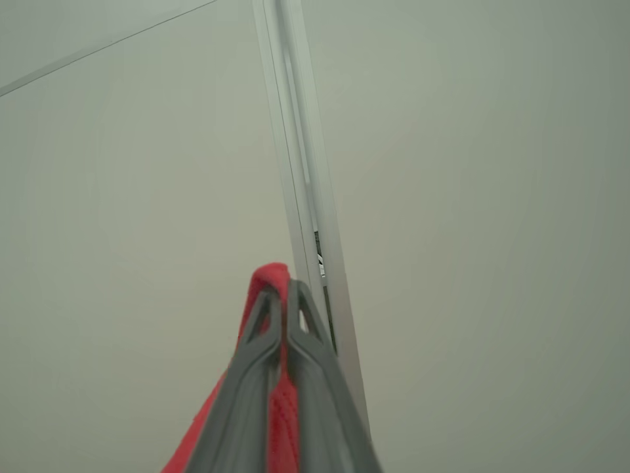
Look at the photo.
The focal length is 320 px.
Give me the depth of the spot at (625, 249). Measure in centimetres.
approx. 39.2 centimetres
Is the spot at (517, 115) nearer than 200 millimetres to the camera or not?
no
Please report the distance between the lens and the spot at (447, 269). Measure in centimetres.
approx. 40.8 centimetres
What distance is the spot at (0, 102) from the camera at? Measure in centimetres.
approx. 41.9 centimetres
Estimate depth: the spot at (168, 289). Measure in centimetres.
approx. 38.9 centimetres
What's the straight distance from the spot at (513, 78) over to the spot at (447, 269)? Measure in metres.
approx. 0.223 metres
